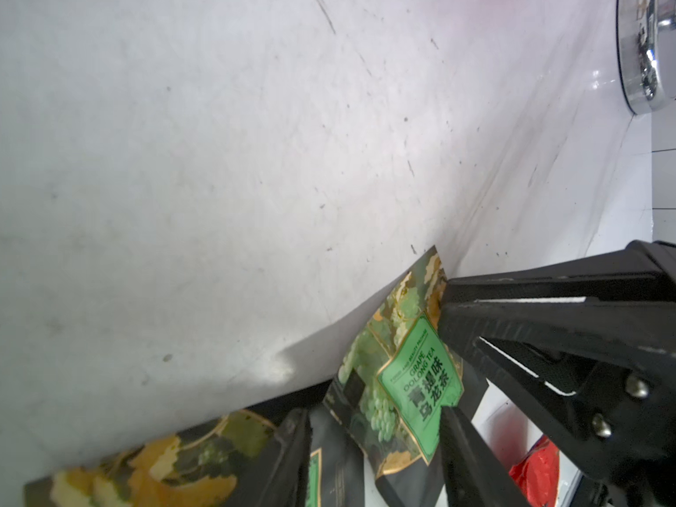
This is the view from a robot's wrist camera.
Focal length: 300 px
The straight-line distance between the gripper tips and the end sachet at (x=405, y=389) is 2.4 cm.
